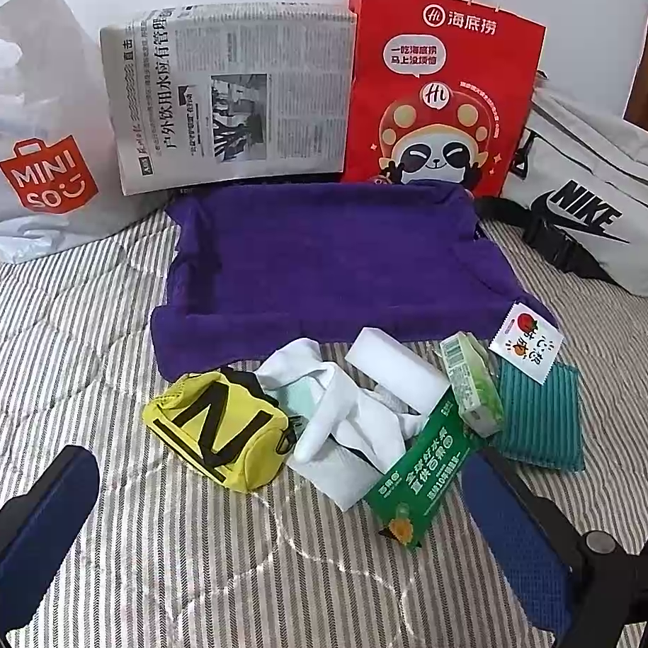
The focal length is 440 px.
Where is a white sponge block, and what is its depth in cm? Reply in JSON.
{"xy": [396, 365], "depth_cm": 31.6}
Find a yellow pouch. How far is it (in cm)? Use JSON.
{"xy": [219, 429], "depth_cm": 31.3}
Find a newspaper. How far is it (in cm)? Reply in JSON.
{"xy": [226, 96], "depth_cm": 42.5}
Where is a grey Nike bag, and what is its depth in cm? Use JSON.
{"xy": [615, 195], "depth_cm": 40.7}
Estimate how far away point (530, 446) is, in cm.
30.2
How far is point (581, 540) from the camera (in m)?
0.064
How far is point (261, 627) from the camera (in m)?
0.234
